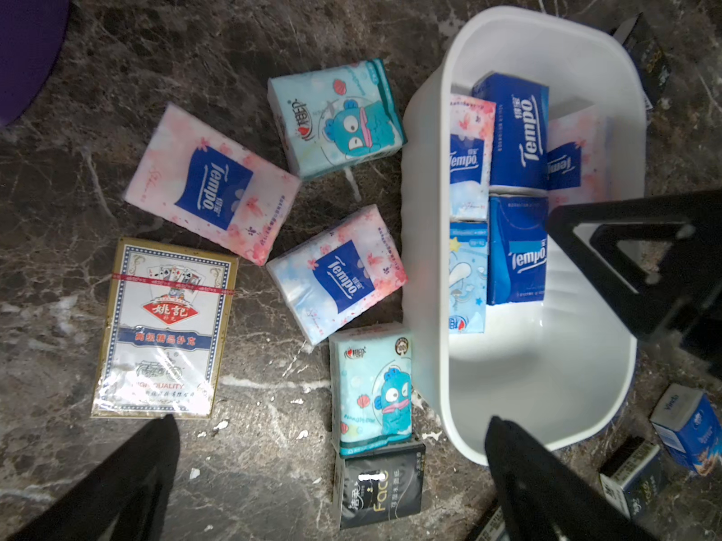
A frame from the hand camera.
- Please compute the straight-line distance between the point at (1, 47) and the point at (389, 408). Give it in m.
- The distance is about 0.259 meters.
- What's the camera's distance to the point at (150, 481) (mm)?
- Roughly 75 millimeters from the viewpoint.
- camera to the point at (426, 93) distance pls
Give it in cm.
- Maybe 17.0 centimeters.
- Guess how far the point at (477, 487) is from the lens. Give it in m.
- That's 0.275 meters.
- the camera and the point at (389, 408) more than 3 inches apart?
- yep
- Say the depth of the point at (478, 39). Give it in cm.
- Depth: 17.2 centimeters.
